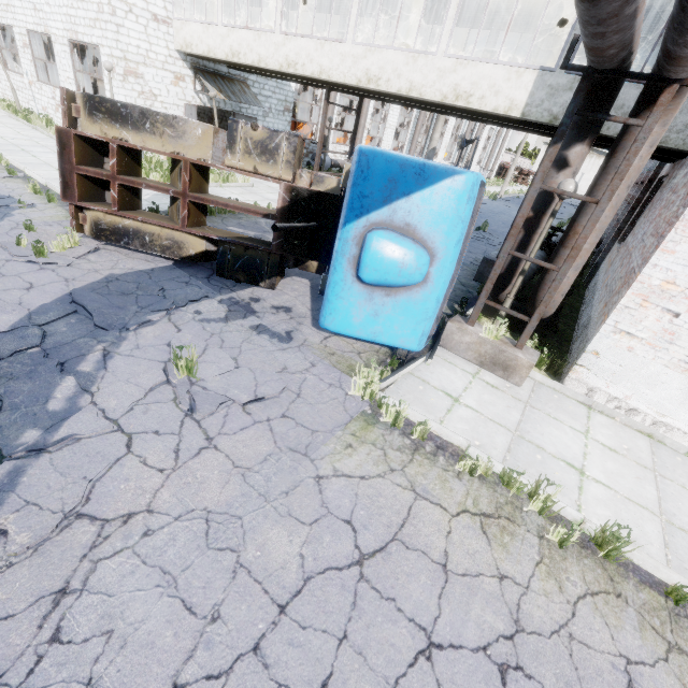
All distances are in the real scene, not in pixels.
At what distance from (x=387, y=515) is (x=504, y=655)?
1477mm

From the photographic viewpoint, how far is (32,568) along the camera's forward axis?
281 cm

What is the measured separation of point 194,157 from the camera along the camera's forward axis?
6996mm

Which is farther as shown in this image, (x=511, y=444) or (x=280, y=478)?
(x=511, y=444)

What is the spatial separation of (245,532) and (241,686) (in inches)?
43.6

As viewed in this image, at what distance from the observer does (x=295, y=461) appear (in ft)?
13.7

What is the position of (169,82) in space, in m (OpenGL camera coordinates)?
(-7.99, 11.97, -15.73)

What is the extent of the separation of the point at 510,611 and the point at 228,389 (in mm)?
4091

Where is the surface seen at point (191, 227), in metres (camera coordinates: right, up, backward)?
(-3.30, 2.53, -7.46)

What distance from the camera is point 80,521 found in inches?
124

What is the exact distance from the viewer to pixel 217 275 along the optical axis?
7.78 metres

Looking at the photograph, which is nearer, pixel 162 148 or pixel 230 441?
pixel 230 441

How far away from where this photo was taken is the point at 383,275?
16.3 feet

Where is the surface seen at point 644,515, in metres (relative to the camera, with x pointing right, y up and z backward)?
(4.03, -2.30, -4.62)

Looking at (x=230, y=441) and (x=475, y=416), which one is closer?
(x=230, y=441)

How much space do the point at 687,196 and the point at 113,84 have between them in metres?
19.6

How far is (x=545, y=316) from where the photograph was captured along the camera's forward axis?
7.33m

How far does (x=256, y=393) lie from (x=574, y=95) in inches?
247

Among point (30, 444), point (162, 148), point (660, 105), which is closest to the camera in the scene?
point (30, 444)

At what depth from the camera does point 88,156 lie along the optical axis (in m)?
7.20

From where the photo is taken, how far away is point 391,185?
15.6ft

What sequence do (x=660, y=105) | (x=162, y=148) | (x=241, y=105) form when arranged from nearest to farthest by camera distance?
1. (x=660, y=105)
2. (x=162, y=148)
3. (x=241, y=105)

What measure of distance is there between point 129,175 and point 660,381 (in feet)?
36.1
